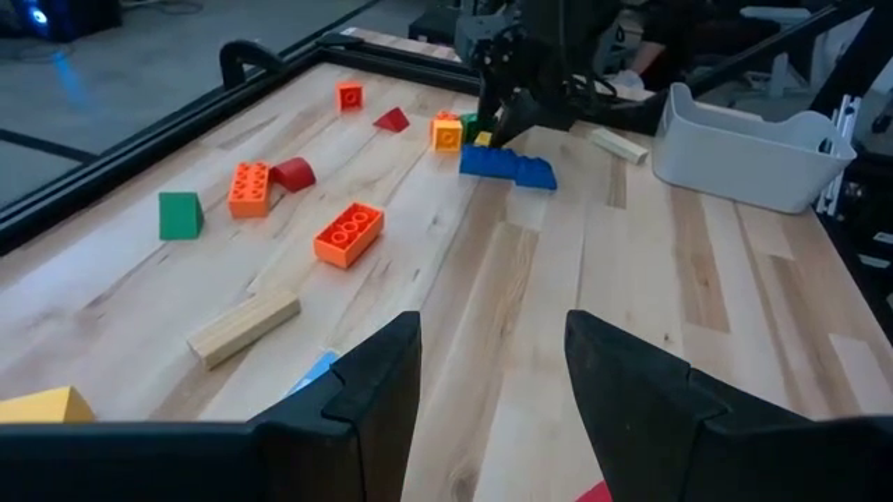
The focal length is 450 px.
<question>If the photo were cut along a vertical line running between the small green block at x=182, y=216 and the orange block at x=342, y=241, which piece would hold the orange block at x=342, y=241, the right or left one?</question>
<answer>Right</answer>
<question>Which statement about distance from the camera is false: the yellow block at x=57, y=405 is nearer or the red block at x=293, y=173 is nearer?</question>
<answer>The red block is nearer</answer>
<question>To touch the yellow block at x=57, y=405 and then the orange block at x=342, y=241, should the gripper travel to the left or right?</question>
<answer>Right</answer>
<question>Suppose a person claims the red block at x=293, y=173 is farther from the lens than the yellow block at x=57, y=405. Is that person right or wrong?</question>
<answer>Right</answer>
